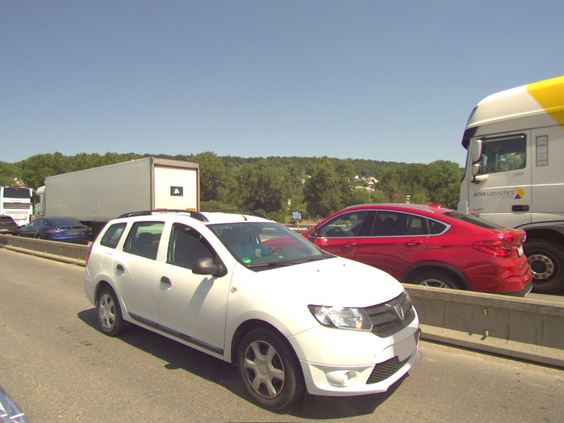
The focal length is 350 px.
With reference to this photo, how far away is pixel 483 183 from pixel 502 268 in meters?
3.26

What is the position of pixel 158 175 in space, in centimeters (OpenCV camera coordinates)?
(-535, -153, 1491)

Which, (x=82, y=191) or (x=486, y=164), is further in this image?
(x=82, y=191)

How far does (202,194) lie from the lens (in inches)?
661

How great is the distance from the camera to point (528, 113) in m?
6.65

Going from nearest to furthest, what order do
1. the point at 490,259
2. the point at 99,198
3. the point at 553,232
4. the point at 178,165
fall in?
the point at 490,259 < the point at 553,232 < the point at 178,165 < the point at 99,198

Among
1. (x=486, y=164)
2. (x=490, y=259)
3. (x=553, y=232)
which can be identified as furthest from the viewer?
(x=486, y=164)

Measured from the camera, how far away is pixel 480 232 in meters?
4.57

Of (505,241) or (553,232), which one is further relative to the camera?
(553,232)

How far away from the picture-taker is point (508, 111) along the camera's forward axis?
686cm

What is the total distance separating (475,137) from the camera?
297 inches

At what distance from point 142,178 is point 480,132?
42.8 feet

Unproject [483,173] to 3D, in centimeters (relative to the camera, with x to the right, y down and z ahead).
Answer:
(394, -73, 712)

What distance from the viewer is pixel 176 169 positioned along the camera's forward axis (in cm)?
1568

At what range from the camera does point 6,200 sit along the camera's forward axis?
3060cm

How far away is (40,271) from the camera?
9369mm

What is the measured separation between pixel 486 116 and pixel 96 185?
58.9ft

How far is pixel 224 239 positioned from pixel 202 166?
1228 centimetres

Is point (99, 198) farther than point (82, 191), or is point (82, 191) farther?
point (82, 191)

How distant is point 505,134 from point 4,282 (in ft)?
36.2

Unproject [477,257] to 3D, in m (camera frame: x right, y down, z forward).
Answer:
(2.41, 0.56, 4.48)

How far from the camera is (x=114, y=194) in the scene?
55.8ft

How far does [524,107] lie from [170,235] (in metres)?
6.70
